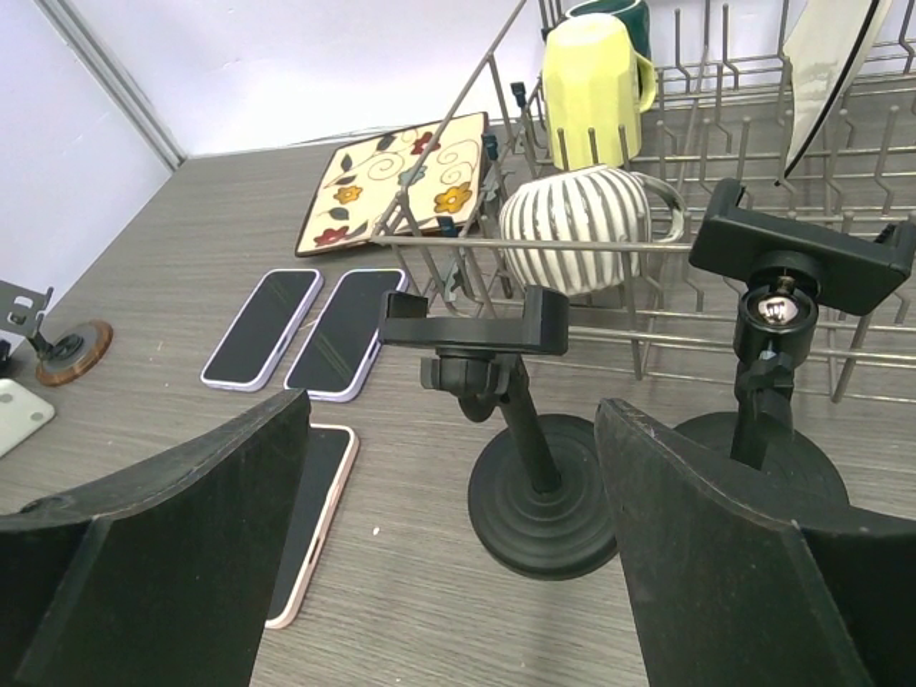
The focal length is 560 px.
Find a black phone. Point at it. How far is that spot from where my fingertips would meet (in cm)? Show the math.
Where the fingertips would meet: pixel (449, 410), depth ≈ 14.9 cm
Black phone: pixel (332, 450), depth ≈ 43.7 cm
Forward = object depth - fingertip depth = 43.7 - 14.9 = 28.8 cm
Right of the fingertips ≈ -9.6 cm
Down from the fingertips ≈ 6.6 cm
Distance = sqrt(forward^2 + right^2 + down^2) = sqrt(28.8^2 + (-9.6)^2 + 6.6^2) = 31.1 cm
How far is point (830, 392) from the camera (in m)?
0.356
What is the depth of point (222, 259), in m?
0.678
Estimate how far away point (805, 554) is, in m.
0.060
